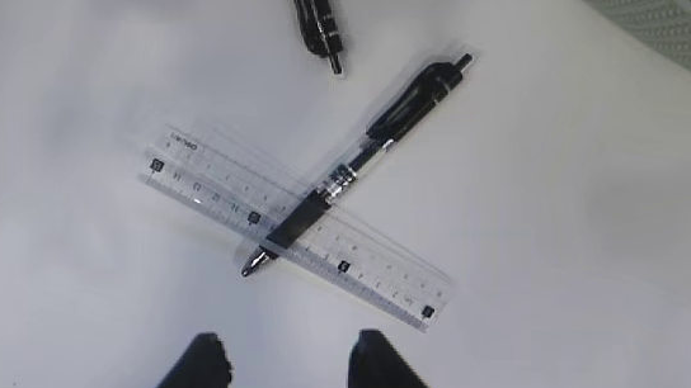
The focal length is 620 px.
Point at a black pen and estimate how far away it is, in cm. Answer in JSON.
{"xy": [432, 85], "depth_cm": 28.4}
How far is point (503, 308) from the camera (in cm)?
30.9
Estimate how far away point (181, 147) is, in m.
0.30
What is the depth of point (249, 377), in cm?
31.3
